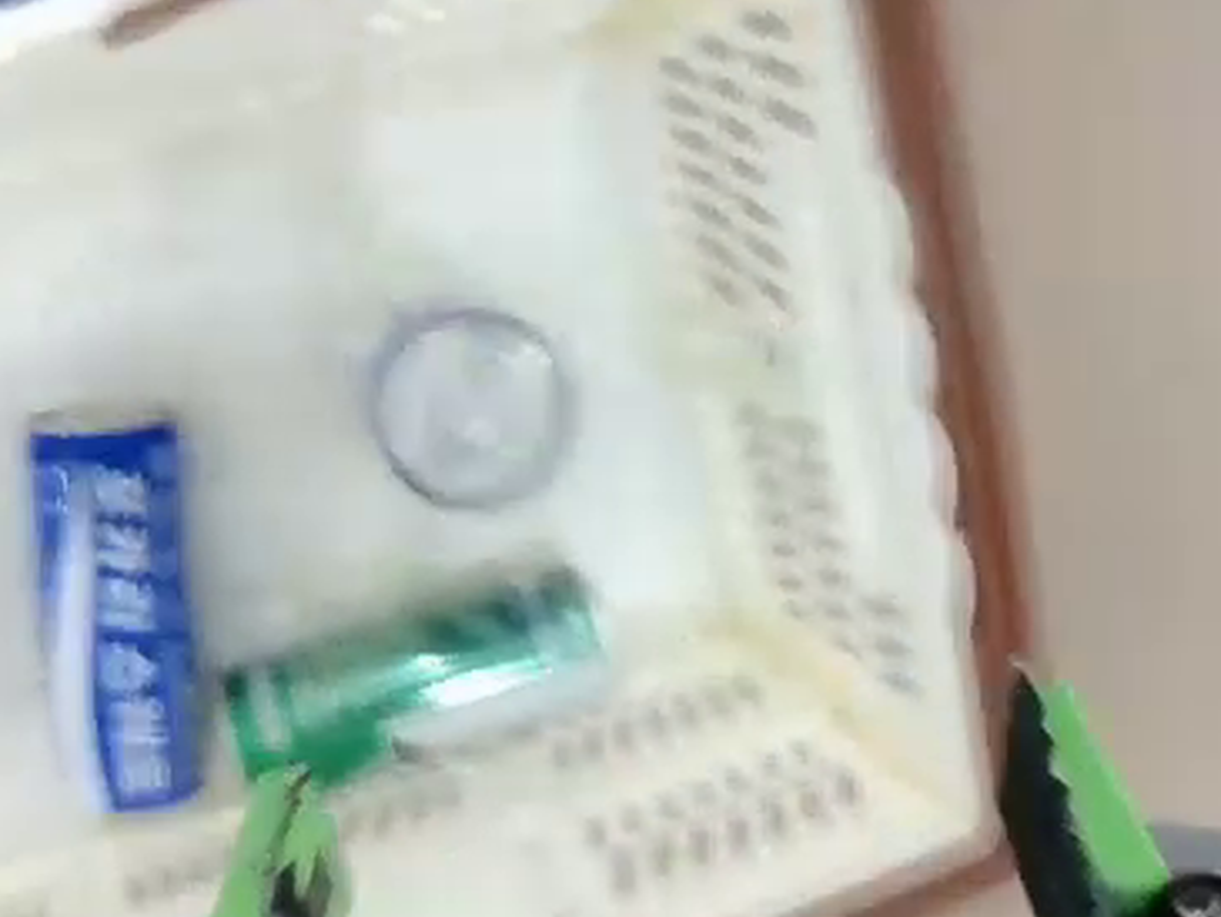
Question: If this photo were rotated 360 degrees, which side would the blue can at (115, 650) be on, right or left?
Answer: left

Question: For someone facing the lens head-on, which arm, left or right, would have to reach across their body to touch the green can at (413, 671)?
Answer: left

Question: Sweeping across the picture rightward, which of the green can at (413, 671) or the blue can at (115, 650) gets touched last?
Answer: the green can

